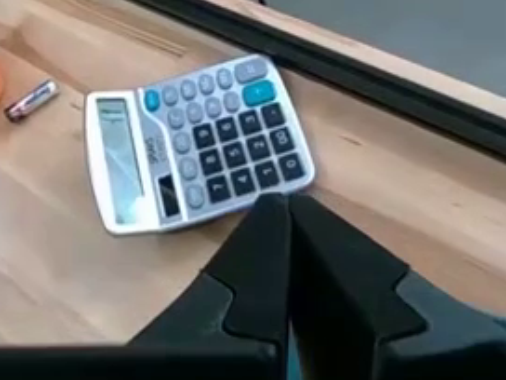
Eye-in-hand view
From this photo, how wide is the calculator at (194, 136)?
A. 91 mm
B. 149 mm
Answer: B
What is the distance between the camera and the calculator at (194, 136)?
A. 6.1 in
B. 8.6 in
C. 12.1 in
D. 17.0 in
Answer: D
